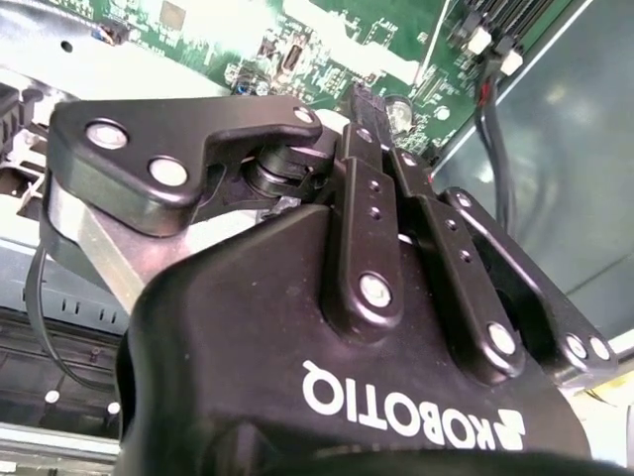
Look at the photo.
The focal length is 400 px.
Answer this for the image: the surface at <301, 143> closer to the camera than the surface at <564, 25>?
Yep
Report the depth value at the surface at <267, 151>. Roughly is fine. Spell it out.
Four inches
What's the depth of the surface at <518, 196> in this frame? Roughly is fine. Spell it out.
Seven inches
